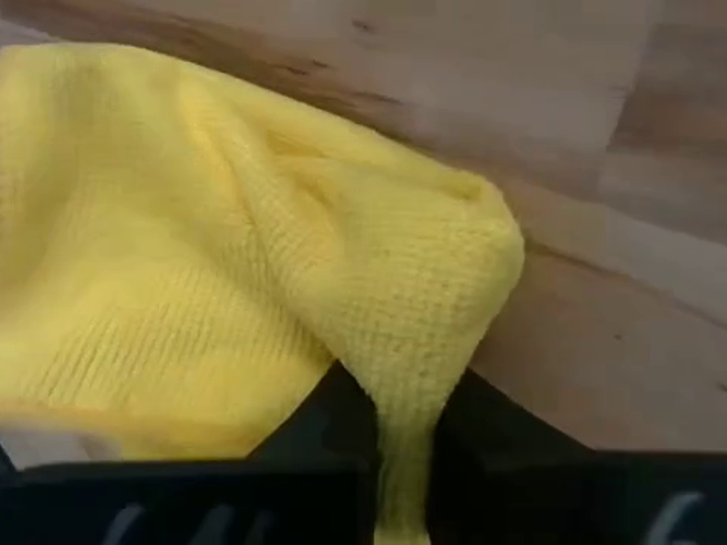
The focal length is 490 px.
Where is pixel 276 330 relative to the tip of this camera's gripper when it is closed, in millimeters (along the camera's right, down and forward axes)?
(-29, -4, 13)

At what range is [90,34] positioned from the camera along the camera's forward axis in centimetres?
17.8

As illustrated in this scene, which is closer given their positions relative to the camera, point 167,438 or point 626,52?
point 626,52

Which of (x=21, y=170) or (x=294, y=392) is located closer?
(x=294, y=392)

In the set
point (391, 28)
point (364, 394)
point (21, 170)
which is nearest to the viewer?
point (364, 394)

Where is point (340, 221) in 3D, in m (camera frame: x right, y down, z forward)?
(-0.005, -0.011, 0.102)

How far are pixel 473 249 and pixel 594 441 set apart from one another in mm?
46

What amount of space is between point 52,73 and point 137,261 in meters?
0.06

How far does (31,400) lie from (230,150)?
0.291 feet

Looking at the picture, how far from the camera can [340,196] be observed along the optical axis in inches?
4.10

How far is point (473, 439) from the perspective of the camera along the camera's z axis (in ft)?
0.21

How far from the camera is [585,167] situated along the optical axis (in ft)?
0.29

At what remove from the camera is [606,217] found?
3.42 inches

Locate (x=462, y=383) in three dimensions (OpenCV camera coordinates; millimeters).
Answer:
(16, 18, 81)

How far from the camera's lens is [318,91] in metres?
0.12

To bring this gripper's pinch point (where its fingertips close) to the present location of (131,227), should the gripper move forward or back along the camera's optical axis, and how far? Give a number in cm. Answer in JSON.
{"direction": "forward", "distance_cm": 3.3}

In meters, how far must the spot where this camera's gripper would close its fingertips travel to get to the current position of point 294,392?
0.03

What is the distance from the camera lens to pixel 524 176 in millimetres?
94

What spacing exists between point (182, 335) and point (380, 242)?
0.07 meters

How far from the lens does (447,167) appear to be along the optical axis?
0.337 ft

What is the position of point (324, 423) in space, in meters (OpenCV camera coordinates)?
(-0.005, 0.021, 0.067)

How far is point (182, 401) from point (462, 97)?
0.10m

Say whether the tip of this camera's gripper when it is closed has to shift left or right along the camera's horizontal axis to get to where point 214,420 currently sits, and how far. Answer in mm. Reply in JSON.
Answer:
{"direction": "left", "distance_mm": 44}

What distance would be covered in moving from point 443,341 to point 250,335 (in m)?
0.06

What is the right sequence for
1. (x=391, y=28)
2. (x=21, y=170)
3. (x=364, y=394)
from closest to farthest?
(x=364, y=394), (x=391, y=28), (x=21, y=170)

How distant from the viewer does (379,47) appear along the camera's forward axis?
0.11 meters

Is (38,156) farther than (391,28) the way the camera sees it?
Yes
